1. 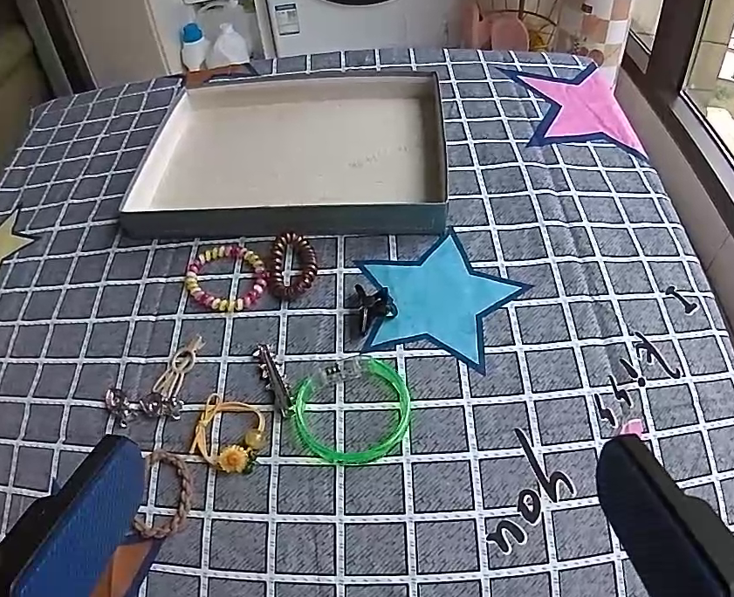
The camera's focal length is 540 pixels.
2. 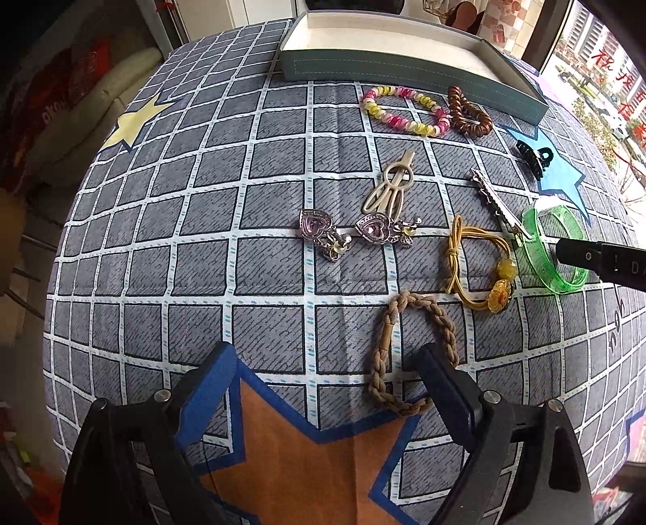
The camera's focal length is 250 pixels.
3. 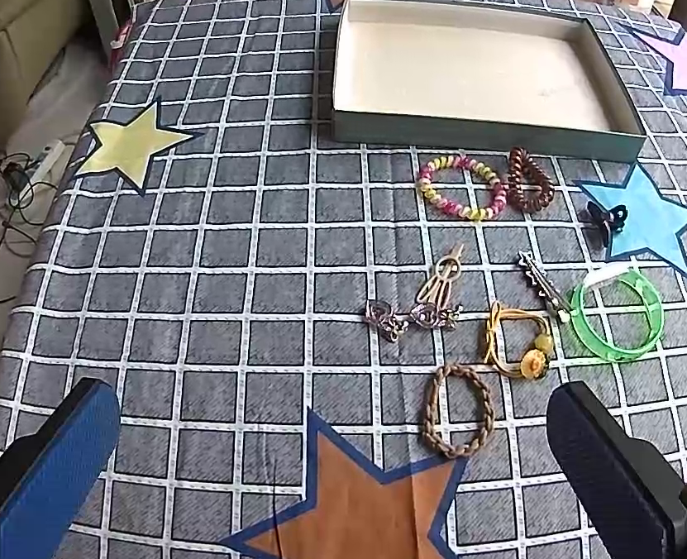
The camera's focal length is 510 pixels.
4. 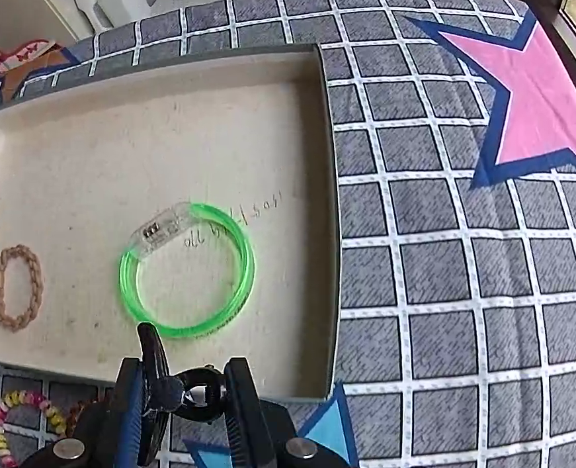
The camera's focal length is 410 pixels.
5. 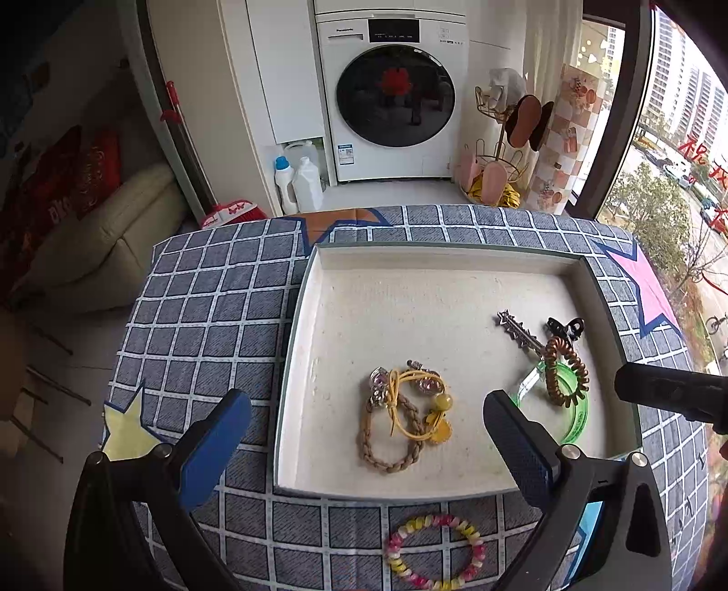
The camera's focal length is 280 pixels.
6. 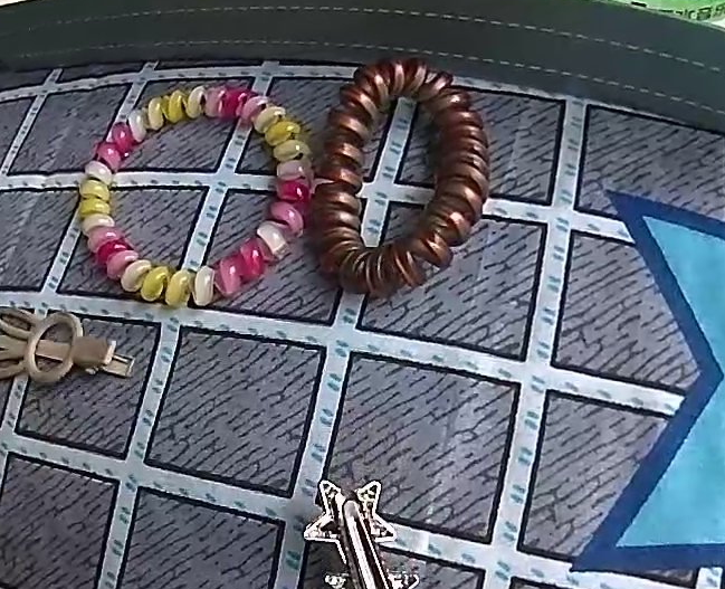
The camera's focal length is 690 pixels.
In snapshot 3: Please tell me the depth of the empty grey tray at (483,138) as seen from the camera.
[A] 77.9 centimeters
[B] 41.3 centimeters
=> B
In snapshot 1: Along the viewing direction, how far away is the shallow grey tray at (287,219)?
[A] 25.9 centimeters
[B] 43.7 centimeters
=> B
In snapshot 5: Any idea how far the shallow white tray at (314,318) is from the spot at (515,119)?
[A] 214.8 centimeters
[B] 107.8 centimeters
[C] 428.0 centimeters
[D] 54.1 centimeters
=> B
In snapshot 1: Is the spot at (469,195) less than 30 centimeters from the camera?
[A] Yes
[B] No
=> B
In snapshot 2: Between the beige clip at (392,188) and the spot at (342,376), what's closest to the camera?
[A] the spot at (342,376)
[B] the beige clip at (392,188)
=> A
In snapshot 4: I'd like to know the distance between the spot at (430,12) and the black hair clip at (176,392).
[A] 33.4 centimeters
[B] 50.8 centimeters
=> A
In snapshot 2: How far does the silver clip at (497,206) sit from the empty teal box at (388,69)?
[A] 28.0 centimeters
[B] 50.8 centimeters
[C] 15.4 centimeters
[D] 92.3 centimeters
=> C
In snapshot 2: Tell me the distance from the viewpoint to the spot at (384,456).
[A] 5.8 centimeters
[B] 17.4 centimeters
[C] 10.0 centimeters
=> C
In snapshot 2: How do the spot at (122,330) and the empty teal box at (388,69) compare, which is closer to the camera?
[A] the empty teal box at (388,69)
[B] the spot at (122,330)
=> B
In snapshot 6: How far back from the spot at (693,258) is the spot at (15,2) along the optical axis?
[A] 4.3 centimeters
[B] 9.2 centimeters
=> A
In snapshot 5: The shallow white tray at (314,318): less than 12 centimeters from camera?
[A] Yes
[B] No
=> B
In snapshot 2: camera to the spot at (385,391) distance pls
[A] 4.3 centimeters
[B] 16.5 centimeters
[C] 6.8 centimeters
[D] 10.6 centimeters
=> D
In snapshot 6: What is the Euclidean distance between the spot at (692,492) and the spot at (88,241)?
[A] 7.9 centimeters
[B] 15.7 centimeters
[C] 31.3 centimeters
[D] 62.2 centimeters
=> B
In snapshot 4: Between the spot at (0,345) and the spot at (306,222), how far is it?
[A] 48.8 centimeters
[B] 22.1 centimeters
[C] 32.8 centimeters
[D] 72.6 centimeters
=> B
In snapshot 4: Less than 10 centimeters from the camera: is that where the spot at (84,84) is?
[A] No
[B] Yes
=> A
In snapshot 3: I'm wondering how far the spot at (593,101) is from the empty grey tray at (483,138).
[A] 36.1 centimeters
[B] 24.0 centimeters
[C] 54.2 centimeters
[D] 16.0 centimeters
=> D
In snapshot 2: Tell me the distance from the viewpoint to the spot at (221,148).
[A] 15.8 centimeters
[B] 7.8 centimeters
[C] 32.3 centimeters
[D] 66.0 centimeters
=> A
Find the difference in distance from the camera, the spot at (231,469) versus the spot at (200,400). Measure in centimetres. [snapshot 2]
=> 2.3 centimeters
